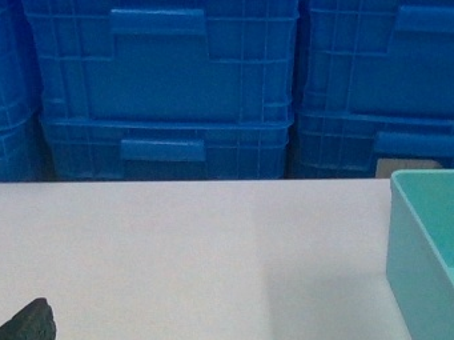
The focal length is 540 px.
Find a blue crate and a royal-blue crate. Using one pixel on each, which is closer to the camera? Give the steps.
Blue crate: at (200, 54), depth ≈ 60.6 cm
Royal-blue crate: at (88, 150), depth ≈ 67.3 cm
Compare the depths: 60.6 < 67.3
Closer to the camera: blue crate
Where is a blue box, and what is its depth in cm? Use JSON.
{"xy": [333, 144], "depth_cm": 70.2}
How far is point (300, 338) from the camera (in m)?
0.423
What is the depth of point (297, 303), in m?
0.457
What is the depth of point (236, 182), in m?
0.632
